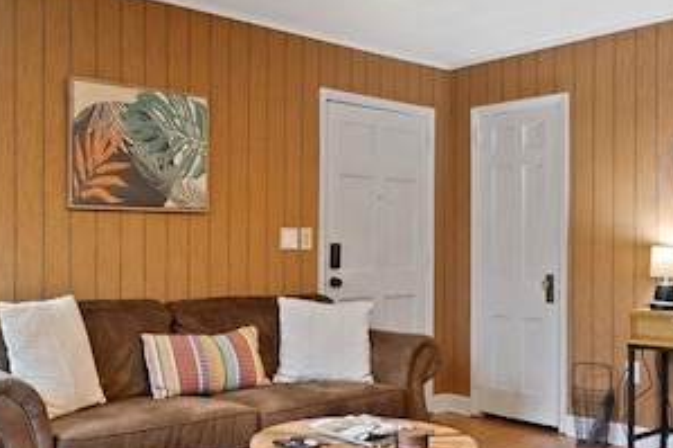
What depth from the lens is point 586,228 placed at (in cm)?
506

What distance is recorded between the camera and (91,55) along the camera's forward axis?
4.06 metres

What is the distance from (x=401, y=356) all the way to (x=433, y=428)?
1075 mm

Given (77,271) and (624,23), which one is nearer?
(77,271)

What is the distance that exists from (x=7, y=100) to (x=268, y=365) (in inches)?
73.2

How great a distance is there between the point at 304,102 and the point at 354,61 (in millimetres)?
532

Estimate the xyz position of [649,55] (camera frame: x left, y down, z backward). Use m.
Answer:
(-1.85, -0.99, -4.81)

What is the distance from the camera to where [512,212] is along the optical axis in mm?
5485

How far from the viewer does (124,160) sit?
4140 mm

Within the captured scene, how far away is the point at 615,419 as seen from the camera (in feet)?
15.8

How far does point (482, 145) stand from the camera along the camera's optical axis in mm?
5682

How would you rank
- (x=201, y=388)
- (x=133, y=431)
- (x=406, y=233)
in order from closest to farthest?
1. (x=133, y=431)
2. (x=201, y=388)
3. (x=406, y=233)

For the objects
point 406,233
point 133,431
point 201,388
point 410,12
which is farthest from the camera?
point 406,233

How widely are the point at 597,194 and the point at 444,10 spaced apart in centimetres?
151

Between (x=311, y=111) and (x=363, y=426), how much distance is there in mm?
2536

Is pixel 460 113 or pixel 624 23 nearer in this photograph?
pixel 624 23

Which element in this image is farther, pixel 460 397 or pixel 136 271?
pixel 460 397

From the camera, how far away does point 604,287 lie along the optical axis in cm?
496

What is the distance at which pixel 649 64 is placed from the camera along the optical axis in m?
4.81

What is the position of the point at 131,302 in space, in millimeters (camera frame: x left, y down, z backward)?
(1033, 400, -3977)

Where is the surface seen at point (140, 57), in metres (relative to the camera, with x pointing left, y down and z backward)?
(1.04, -0.87, -4.26)

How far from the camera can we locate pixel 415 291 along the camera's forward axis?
18.5 ft

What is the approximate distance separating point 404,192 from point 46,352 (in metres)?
2.96
